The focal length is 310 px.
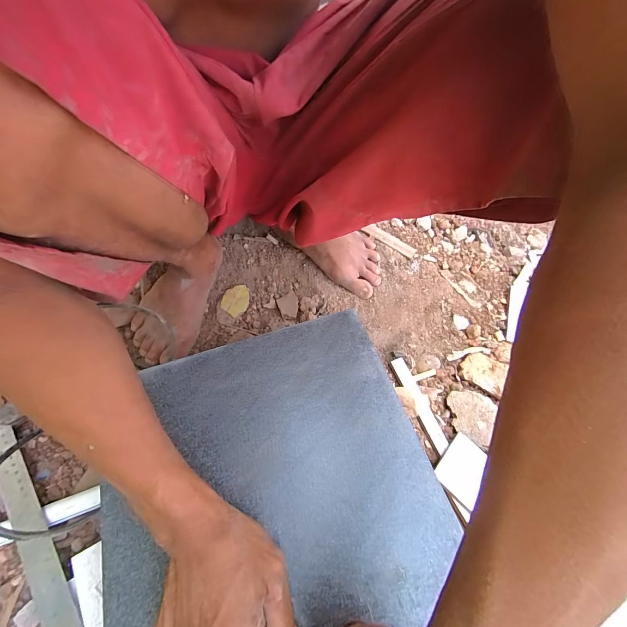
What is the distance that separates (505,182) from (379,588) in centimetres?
30.9

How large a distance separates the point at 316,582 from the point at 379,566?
0.054 metres

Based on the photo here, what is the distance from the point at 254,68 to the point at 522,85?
0.598ft

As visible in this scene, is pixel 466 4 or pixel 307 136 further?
pixel 307 136

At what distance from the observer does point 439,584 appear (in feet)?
0.828

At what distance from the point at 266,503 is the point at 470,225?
573 millimetres

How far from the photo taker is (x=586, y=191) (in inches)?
4.20

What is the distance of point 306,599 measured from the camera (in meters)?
0.246

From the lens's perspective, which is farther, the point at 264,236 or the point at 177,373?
the point at 264,236

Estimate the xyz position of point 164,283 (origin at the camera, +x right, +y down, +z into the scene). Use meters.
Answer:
(-0.212, -0.042, 0.440)

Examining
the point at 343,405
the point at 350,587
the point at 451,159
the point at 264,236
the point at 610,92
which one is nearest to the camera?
the point at 610,92

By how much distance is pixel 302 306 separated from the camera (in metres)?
0.476

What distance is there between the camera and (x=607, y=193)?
0.100 m

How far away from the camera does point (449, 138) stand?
0.177m

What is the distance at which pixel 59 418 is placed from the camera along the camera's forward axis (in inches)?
8.20

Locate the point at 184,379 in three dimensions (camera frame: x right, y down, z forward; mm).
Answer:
(-138, 71, 330)

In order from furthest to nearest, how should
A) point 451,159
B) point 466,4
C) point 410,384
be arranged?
1. point 410,384
2. point 451,159
3. point 466,4

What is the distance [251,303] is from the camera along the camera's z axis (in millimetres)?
482

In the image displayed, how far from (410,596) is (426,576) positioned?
1.9cm

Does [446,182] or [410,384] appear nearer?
[446,182]

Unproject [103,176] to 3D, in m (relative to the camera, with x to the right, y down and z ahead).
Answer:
(-0.103, -0.067, 0.152)

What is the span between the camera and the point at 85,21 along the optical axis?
11.3cm

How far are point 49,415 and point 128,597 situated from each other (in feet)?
0.531
